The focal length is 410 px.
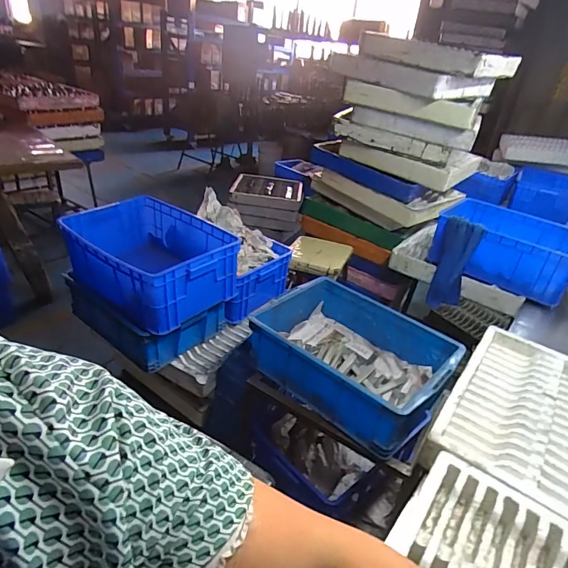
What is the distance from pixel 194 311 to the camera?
123.3cm

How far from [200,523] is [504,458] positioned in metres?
0.77

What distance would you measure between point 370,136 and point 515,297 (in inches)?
34.58

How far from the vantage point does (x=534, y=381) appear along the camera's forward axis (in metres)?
1.01

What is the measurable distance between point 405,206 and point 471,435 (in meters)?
1.14

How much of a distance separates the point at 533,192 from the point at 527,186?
74 millimetres

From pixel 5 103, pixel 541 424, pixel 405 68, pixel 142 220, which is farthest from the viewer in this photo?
pixel 5 103

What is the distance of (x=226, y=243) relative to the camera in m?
1.29

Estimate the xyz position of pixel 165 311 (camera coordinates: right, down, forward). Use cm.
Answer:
(-33.0, 7.5, 113.0)

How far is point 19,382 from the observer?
0.18m

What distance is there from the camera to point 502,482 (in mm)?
741

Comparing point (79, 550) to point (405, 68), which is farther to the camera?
point (405, 68)

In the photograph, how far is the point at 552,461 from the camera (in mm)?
828

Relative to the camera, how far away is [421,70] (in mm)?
1611

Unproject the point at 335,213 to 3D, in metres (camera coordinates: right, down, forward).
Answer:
(0.263, -0.356, 2.061)

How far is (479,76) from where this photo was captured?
1.60 meters

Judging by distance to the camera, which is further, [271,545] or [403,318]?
[403,318]

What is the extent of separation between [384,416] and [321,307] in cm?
48.2

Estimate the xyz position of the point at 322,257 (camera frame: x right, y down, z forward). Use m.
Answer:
(0.168, -0.116, 1.772)

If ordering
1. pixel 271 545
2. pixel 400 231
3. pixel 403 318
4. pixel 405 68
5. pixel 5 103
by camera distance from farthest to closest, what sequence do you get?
pixel 5 103
pixel 400 231
pixel 405 68
pixel 403 318
pixel 271 545

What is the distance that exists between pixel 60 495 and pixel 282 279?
4.772ft

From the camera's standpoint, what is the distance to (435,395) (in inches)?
35.58

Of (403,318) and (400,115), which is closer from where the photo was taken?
(403,318)
